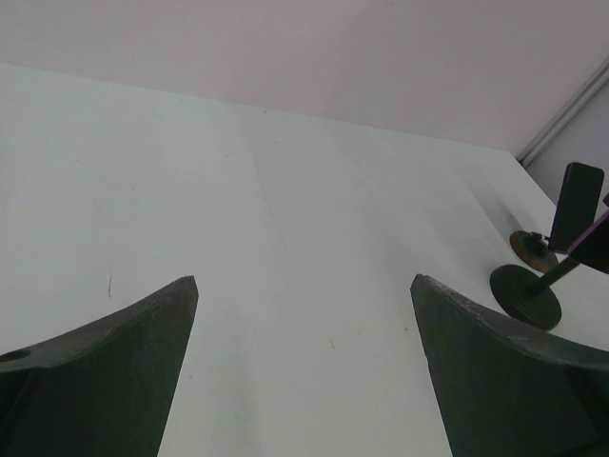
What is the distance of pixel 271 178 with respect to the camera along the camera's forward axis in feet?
1.842

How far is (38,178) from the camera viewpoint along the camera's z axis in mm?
426

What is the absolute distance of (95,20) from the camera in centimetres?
52.2

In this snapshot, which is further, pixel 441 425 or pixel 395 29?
pixel 395 29

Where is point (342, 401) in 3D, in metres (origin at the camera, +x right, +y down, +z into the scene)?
(0.035, 0.170, 0.372)

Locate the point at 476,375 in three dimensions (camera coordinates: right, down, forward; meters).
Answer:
(0.042, 0.036, 0.093)

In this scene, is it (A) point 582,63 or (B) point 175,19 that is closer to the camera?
(B) point 175,19

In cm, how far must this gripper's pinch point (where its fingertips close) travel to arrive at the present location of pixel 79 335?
8.1

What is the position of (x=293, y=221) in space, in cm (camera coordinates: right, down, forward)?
(-2.0, -1.4, 51.8)

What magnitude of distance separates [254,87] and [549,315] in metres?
0.594

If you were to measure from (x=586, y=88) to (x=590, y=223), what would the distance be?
0.399 metres

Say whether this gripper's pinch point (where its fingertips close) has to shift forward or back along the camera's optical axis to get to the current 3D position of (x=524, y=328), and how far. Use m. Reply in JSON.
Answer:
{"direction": "back", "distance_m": 0.059}

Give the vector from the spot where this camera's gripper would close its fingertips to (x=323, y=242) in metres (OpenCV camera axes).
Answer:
(0.023, -0.003, 0.360)

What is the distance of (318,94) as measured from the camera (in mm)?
688

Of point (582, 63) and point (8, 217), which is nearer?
point (8, 217)

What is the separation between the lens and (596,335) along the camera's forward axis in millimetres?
566

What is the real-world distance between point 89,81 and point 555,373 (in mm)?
684

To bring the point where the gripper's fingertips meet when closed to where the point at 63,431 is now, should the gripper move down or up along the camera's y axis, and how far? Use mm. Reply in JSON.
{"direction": "down", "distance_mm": 20}

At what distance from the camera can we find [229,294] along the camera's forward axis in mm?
410

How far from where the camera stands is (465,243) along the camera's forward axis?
61.5 centimetres

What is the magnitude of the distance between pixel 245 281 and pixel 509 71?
686 millimetres

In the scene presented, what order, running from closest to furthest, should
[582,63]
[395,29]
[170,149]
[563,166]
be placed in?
[170,149]
[395,29]
[582,63]
[563,166]

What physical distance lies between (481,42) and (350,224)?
17.48 inches

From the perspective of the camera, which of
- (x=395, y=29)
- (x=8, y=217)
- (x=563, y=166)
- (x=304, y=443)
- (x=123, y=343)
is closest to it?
(x=123, y=343)

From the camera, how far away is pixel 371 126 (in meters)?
0.769

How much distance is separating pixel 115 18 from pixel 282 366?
52.7 centimetres

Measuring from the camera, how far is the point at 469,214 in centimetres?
67.6
